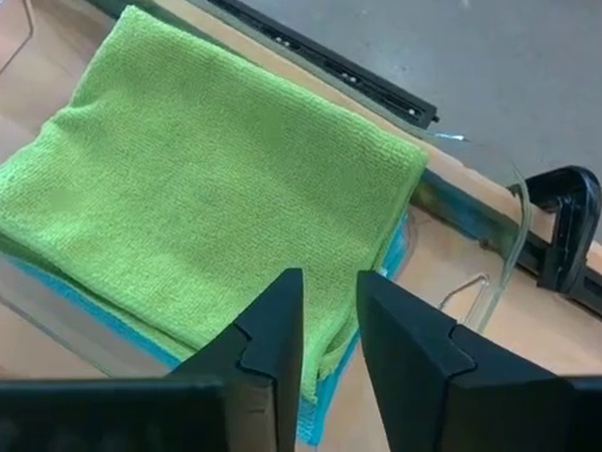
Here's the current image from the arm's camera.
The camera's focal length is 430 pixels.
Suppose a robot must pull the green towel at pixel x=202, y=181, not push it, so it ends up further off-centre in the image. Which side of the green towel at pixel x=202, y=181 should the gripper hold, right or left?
left
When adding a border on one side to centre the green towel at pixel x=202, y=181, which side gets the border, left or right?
left
